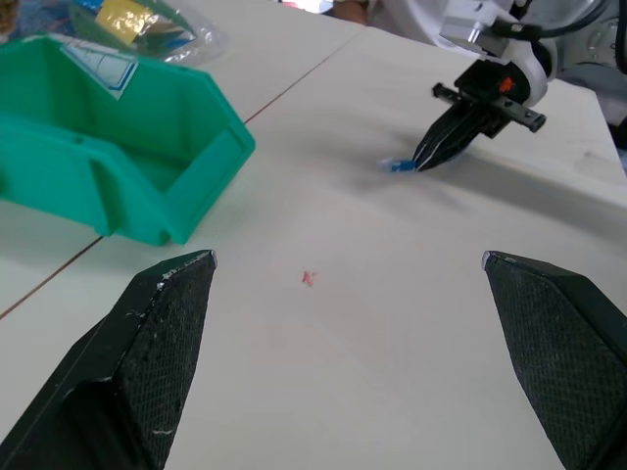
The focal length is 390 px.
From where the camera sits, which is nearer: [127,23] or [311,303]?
[311,303]

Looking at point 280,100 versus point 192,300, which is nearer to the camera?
point 192,300

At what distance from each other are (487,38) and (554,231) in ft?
0.577

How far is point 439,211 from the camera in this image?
1.102 feet

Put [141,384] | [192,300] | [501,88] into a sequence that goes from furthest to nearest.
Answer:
[501,88] > [192,300] > [141,384]

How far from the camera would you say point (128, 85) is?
28.9cm

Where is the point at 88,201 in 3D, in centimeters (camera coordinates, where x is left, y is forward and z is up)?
(13.3, 22.6, 2.1)

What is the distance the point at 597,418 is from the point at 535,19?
1.082ft

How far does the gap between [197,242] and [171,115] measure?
103mm

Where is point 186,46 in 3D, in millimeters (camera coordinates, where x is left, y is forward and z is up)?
(151, 453, 226)

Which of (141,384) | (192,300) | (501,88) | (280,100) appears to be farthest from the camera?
(280,100)

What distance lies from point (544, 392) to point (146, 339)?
7.6 centimetres

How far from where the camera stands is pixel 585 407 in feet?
0.212

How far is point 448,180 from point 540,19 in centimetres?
14.5

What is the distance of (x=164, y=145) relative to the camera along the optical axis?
31.0cm

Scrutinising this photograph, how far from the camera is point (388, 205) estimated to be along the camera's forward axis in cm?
33.3

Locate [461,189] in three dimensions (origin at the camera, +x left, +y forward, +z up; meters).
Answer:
(-0.140, 0.364, 0.045)

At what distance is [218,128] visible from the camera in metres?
0.292

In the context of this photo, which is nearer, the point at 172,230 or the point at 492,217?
the point at 172,230

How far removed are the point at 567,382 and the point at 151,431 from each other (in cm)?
7.4

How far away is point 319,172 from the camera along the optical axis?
0.351 meters

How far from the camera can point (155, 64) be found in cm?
27.9

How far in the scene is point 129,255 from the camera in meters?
0.253
